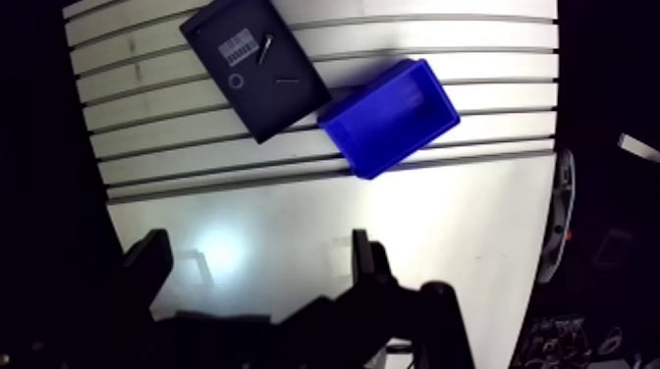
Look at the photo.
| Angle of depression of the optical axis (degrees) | 69 |
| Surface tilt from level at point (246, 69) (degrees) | 2 |
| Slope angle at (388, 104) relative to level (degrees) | 1 |
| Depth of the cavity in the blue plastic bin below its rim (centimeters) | 7.3 |
